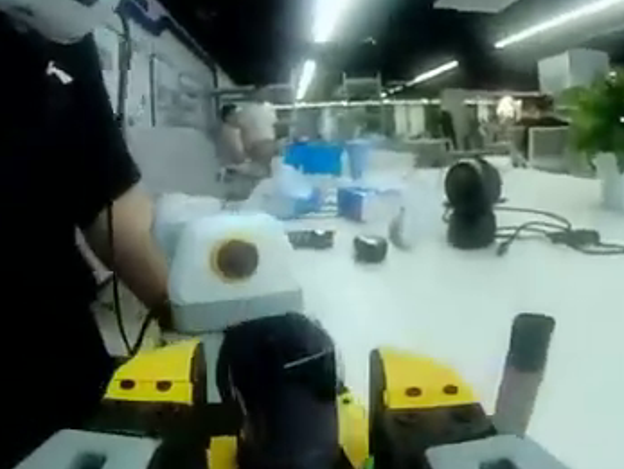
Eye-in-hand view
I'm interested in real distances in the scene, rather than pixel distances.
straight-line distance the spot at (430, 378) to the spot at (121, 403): 7.5 cm
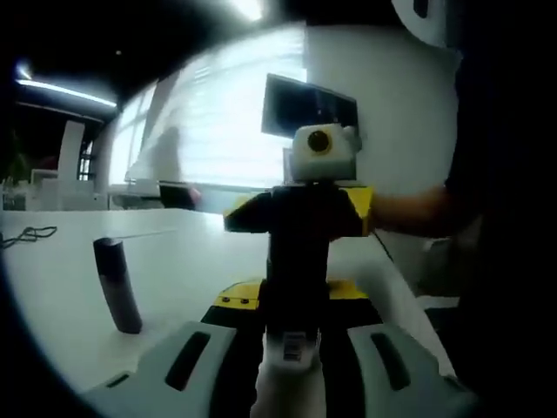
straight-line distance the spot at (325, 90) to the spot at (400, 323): 122.8 cm
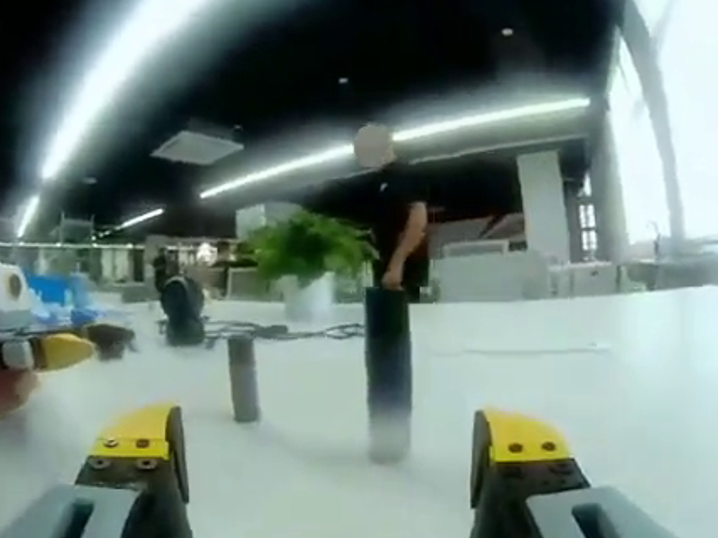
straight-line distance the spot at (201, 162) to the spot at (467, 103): 325.5 cm
